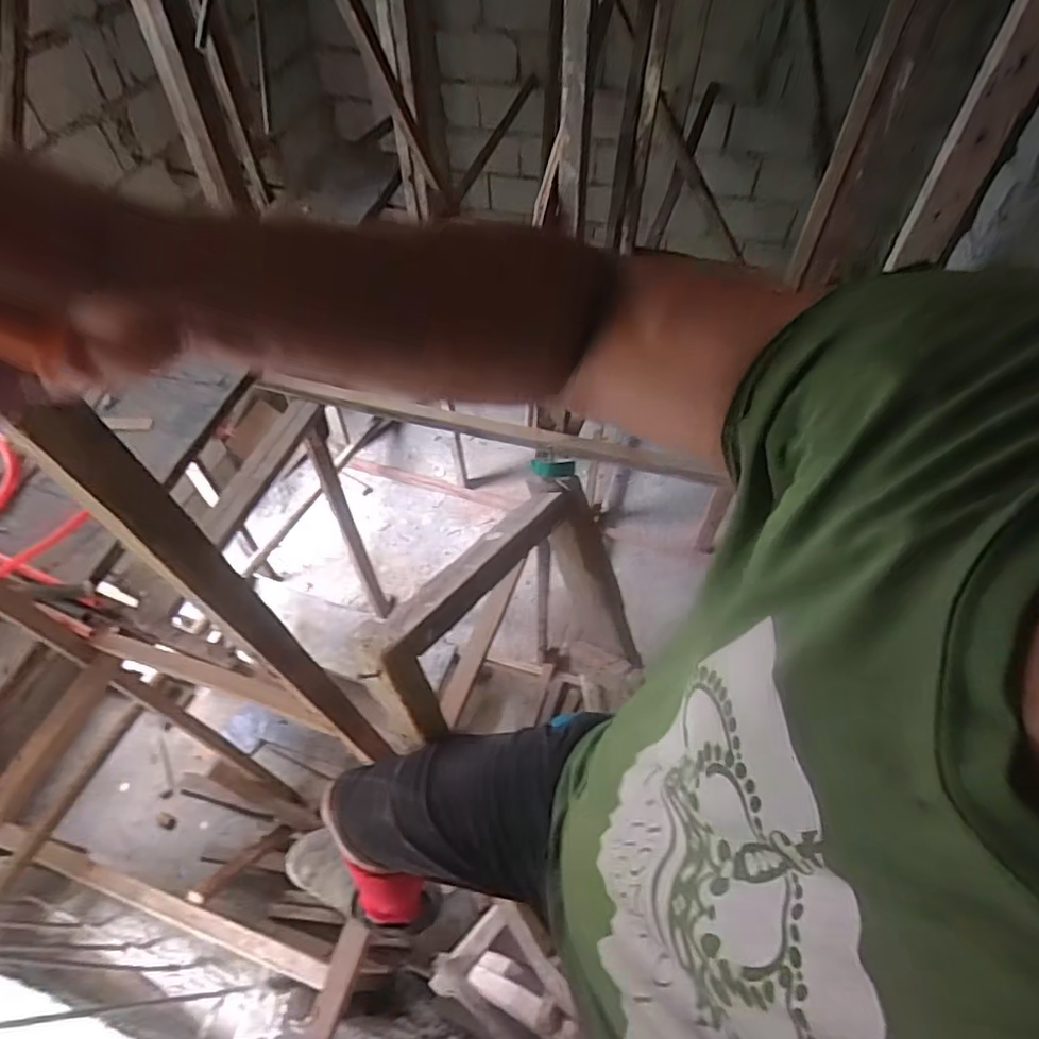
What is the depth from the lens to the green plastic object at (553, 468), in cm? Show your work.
Opposite edges: (531, 468), (575, 470)
Real size across the view ≈ 5.8 cm
Apparent size = √((575 − 531)² + (470 − 468)²) = 44 px
Focal length ≈ 620 px
Depth = focal length × real size ÷ apparent size = 620 × 5.8 ÷ 44 = 81.7 cm
